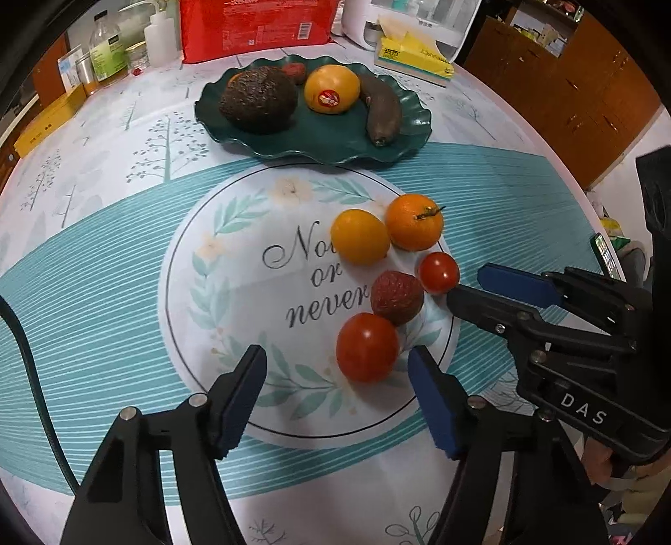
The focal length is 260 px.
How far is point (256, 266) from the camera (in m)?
0.154
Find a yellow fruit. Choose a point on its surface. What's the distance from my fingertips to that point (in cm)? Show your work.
Where the fingertips would meet: at (333, 351), depth ≈ 13.1 cm
Yellow fruit: at (360, 236), depth ≈ 14.2 cm
Ahead = object depth − fingertip depth = 14.2 − 13.1 = 1.1 cm
Right of the fingertips ≈ 1.5 cm
Down from the fingertips ≈ -6.1 cm
Straight-line distance = √(ahead² + right² + down²) = √(1.1² + 1.5² + (-6.1)²) = 6.4 cm
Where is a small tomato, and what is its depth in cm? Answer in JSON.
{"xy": [438, 271], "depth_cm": 14.9}
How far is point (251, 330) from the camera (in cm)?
13.9
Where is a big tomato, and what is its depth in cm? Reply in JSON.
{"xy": [367, 346], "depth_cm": 11.9}
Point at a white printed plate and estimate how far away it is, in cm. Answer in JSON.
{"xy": [235, 293], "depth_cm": 14.5}
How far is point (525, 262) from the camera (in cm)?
19.8
